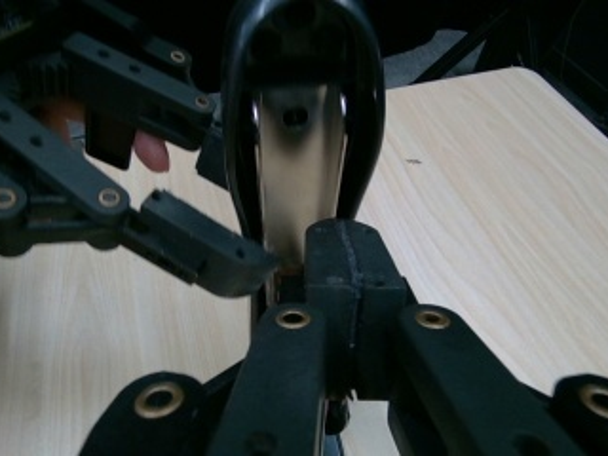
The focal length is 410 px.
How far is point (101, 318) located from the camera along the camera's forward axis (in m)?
0.299

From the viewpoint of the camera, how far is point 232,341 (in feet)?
0.967

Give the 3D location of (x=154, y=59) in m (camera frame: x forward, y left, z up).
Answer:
(0.148, 0.054, 0.061)

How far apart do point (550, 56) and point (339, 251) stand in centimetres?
163.4

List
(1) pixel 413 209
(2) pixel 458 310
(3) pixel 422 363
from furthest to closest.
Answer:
(1) pixel 413 209
(2) pixel 458 310
(3) pixel 422 363

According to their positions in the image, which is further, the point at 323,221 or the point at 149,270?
the point at 149,270

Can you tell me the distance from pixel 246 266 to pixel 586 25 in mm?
1596

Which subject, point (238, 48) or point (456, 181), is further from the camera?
point (456, 181)

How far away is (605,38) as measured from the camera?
125.6 cm

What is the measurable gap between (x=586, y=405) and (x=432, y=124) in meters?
0.420

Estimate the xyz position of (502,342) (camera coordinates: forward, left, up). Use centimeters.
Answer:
(30.3, -14.6, -8.5)

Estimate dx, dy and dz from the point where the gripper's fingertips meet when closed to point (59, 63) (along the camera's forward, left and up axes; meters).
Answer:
(0.016, 0.085, 0.058)

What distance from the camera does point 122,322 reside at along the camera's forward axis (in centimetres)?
29.9

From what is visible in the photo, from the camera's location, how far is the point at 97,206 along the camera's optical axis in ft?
0.331

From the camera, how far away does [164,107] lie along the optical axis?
0.142m

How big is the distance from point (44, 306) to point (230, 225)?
5.96 inches

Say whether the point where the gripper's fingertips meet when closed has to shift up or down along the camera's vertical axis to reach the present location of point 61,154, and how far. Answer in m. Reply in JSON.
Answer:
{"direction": "up", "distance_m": 0.025}

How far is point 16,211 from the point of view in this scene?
9.4 centimetres

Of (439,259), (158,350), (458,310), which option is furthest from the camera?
(439,259)

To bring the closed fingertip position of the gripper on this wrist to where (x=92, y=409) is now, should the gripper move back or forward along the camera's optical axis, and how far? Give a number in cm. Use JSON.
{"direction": "forward", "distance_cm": 15.2}

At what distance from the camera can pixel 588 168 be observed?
1.350 ft

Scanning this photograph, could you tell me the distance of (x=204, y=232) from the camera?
0.111 m

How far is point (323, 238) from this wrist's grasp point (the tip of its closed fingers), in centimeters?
1.8

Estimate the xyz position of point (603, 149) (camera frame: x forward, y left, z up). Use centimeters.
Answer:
(42.8, -31.2, 8.2)

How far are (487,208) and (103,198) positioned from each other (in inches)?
13.75

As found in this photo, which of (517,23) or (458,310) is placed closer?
(458,310)

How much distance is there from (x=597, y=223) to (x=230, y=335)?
336 mm
